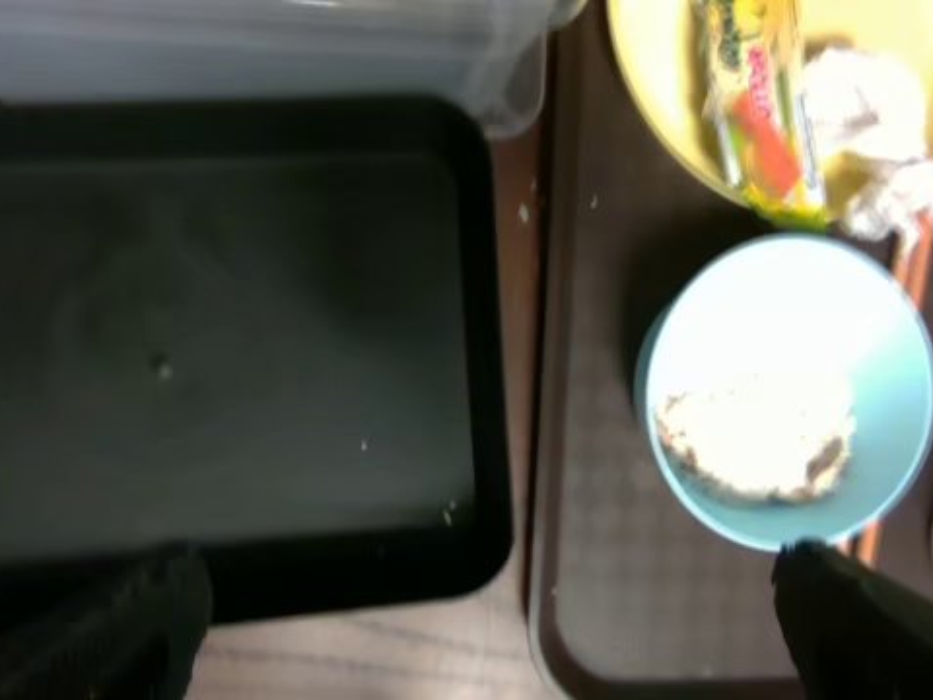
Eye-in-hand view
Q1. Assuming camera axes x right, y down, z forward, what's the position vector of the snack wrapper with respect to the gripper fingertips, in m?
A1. [0.113, -0.165, 0.171]

